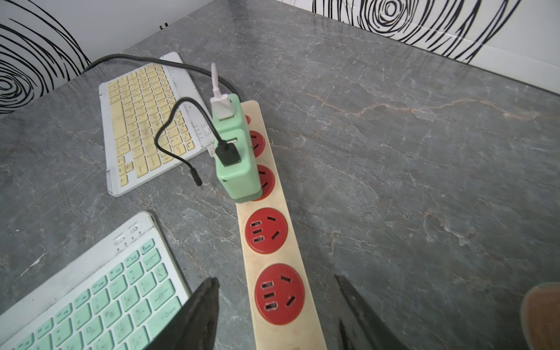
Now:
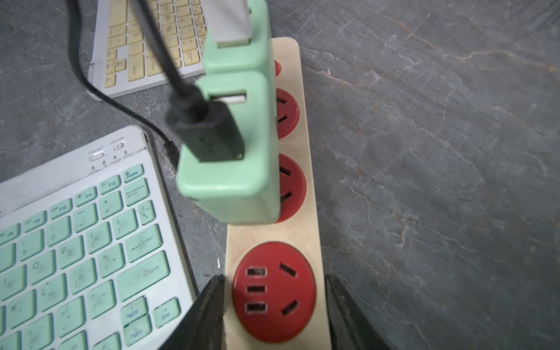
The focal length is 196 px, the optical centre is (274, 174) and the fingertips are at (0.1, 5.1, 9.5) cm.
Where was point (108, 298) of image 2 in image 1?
[144, 339]
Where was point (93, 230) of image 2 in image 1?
[125, 294]
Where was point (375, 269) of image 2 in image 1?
[317, 273]
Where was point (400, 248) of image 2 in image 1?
[331, 255]
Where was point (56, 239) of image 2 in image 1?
[100, 307]
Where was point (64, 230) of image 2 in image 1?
[104, 299]
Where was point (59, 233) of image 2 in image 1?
[101, 302]
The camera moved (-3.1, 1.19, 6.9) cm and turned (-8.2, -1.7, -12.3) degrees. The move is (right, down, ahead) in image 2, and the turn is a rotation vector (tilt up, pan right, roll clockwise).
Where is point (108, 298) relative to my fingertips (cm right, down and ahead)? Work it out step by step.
Same point in image 1: (144, 339)
Lens distortion: small, but non-square pixels can throw off triangulation
Depth: about 11.1 cm
Right of the camera: about -9.4 cm
Down from the camera: about 6.6 cm
Offset = (right, down, depth) - fingertips = (-9.4, 6.6, 11.1) - (0.1, 5.1, 9.5) = (-9.5, 1.5, 1.6) cm
Is that point where the fingertips would close? no
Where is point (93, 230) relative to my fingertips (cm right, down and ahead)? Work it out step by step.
Same point in image 1: (125, 294)
Lens distortion: small
Corrected for the turn = (125, 294) rotated by (8.2, 1.7, 12.3) degrees = (125, 226)
Shift in x = 125 - 93 = 32 px
Pixels from centre = 125 - 274 = -149 px
Depth = (focal length * move right - pixels from centre * move ahead) / shift = (196 * (-3.1) - (-149) * 6.9) / 32 = (-607.6 - (-1028.1)) / 32 = 420.5 / 32 = 13.1 cm
Right of the camera: about -12.1 cm
Down from the camera: about 3.6 cm
Offset = (right, down, depth) - fingertips = (-12.1, 3.6, 13.1) - (0.1, 5.1, 9.5) = (-12.2, -1.5, 3.6) cm
Is that point where the fingertips would close? no
